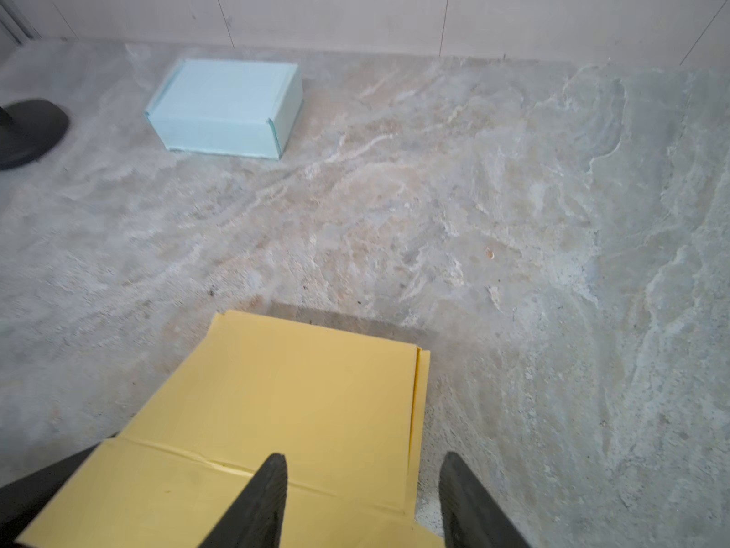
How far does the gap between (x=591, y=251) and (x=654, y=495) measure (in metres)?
0.180

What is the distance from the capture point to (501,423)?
0.222 m

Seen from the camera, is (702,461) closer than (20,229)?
Yes

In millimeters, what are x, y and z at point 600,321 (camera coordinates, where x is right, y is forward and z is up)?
(194, 257, -38)

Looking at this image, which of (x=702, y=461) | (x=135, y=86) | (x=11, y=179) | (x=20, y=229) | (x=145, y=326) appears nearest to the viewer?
(x=702, y=461)

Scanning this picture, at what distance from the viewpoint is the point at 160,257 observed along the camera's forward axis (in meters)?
0.309

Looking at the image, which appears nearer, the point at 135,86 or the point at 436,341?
the point at 436,341

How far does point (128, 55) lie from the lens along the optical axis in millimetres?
504

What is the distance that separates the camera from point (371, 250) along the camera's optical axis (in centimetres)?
30.1

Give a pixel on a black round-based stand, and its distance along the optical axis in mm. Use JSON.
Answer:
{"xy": [16, 133], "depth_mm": 391}

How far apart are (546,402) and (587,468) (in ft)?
0.143

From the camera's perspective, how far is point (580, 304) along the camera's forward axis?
0.871 ft

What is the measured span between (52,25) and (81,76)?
18.3 centimetres

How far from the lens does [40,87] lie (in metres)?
0.472

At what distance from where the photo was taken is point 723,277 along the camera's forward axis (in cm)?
27.3

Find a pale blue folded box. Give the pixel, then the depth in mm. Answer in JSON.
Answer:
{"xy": [224, 109], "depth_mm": 351}

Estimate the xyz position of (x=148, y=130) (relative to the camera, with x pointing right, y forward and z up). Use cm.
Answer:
(-28.5, 40.8, 17.5)

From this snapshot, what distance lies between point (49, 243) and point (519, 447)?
48.5 centimetres

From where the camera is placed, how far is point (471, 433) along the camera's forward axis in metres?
0.220

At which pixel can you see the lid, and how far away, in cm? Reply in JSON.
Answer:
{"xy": [296, 393], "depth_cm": 18.0}
